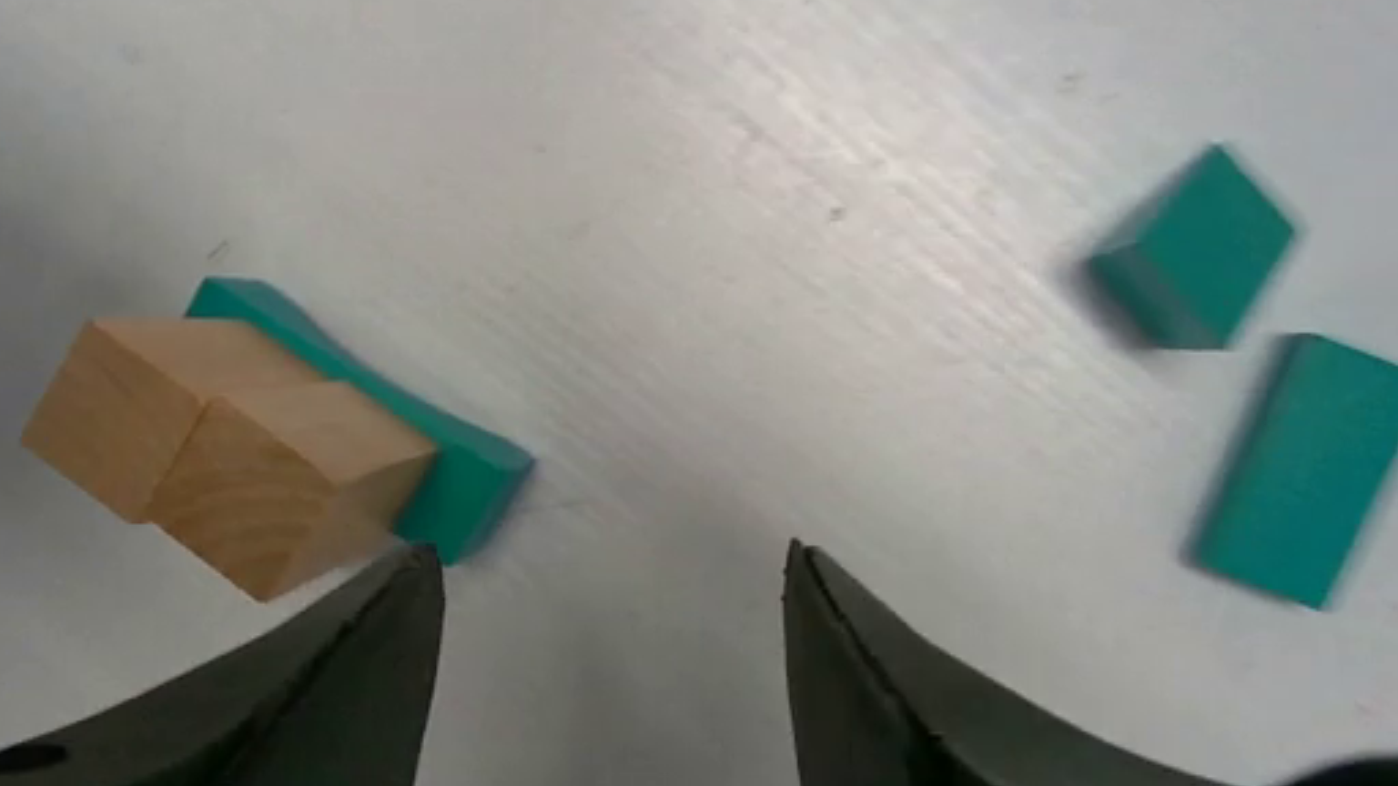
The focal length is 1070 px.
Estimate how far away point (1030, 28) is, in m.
0.21
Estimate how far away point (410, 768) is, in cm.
13.7
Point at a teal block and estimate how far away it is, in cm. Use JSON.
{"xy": [1339, 410], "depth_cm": 19.9}
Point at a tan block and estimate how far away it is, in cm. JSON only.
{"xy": [288, 484], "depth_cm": 16.5}
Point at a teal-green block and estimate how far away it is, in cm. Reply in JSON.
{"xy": [1186, 266], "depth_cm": 18.3}
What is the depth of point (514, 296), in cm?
23.2
